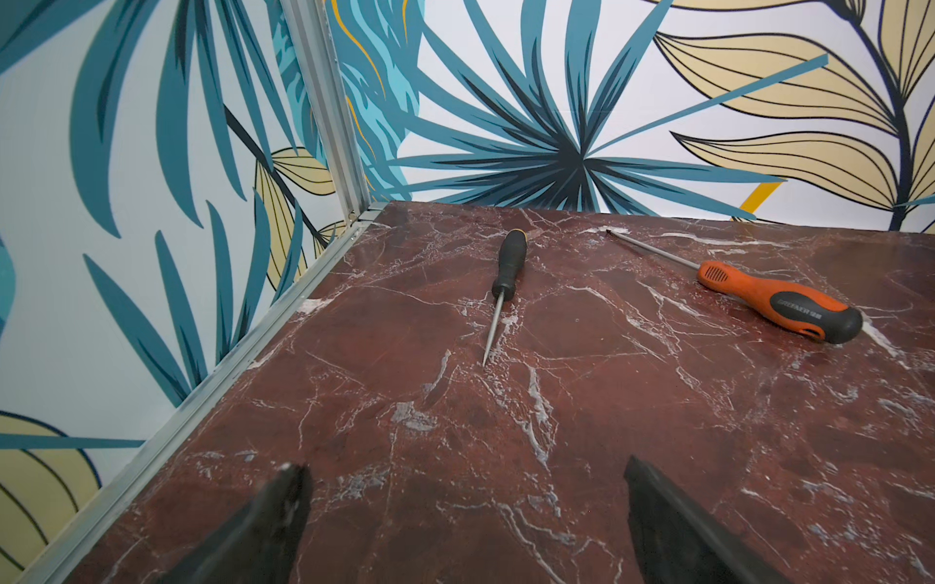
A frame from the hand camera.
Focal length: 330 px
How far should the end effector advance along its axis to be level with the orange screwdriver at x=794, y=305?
147 mm
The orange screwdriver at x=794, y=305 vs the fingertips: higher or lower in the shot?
higher
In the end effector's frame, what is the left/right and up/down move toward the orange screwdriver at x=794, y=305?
241 mm to the right, 29 mm down
